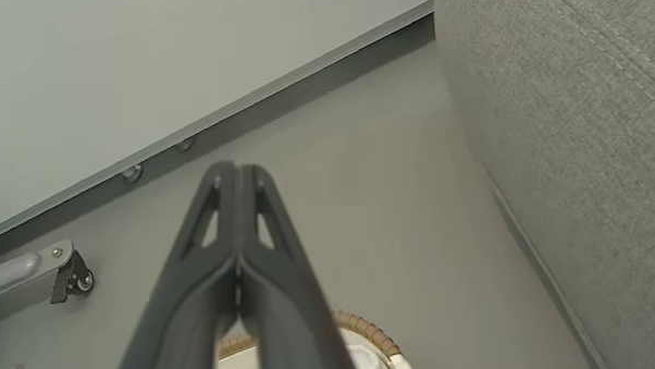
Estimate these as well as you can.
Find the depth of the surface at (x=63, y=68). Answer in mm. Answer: 637
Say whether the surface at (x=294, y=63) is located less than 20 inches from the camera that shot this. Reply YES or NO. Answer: NO
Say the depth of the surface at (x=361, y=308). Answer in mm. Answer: 584
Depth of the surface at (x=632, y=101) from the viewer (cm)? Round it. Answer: 23
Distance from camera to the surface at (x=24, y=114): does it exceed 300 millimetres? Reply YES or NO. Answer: YES
